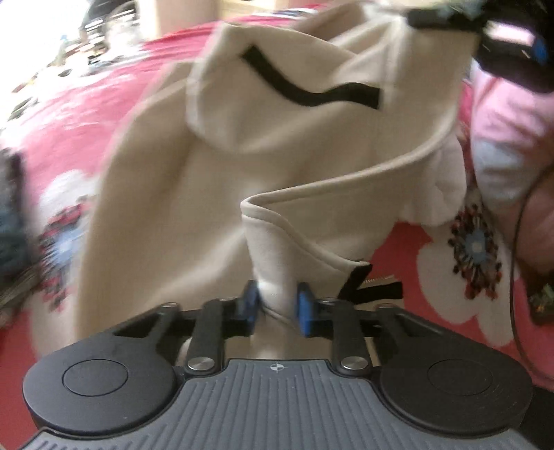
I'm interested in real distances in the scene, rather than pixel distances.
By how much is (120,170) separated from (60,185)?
0.641 feet

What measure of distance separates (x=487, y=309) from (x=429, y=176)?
162 mm

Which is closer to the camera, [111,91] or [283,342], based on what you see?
[283,342]

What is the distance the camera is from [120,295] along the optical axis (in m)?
0.16

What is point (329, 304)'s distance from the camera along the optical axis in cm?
10.0

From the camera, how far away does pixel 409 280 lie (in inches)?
8.78

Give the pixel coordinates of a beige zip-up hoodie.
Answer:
[215, 166]

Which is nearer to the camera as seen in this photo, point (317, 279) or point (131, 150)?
point (317, 279)

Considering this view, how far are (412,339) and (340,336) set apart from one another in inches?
0.94

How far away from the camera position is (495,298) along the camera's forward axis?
21.2cm

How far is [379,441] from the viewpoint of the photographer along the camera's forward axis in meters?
0.04

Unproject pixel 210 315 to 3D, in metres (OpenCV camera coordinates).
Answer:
(-0.025, 0.030, 0.088)

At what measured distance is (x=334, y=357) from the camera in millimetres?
65

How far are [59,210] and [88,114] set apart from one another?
0.21 m

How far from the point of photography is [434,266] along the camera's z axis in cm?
23.1

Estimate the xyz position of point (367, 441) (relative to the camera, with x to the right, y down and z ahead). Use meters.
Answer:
(0.018, 0.042, 0.037)

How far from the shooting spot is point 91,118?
0.32m

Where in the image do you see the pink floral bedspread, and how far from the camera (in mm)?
[76,114], 329 mm

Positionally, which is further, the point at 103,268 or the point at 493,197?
the point at 493,197
